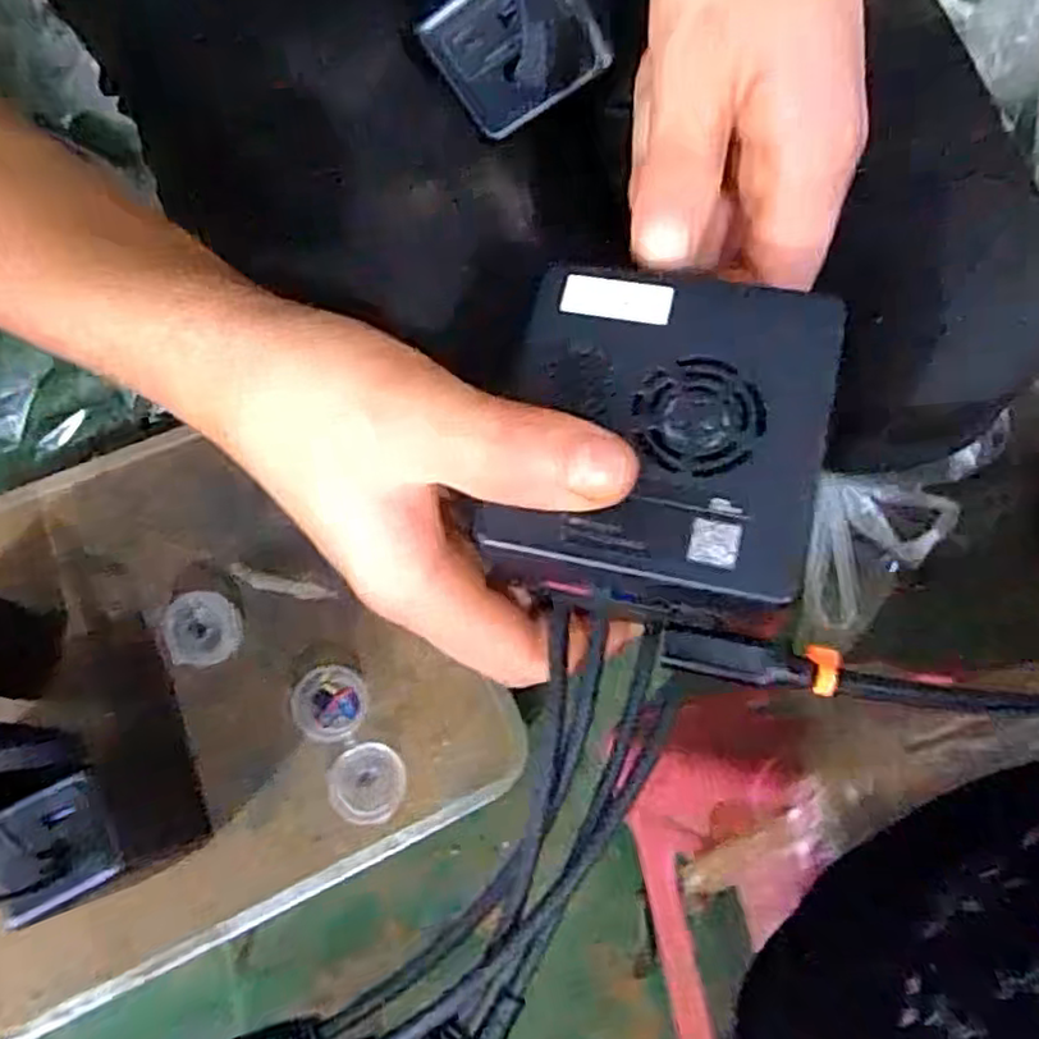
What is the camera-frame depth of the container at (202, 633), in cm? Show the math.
Opposite edges: (159, 627), (243, 627)
True size across the view ≈ 4.8 cm
Size in the image = 243 - 159 = 84 px
Focal length ≈ 800 px
Depth = focal length · true size / size in the image = 800 · 4.8 / 84 = 45.7 cm
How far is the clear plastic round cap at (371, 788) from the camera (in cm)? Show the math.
Opposite edges: (366, 742), (366, 826)
True size across the view ≈ 4.8 cm
Size in the image = 826 - 742 = 84 px
Depth = focal length · true size / size in the image = 800 · 4.8 / 84 = 45.7 cm
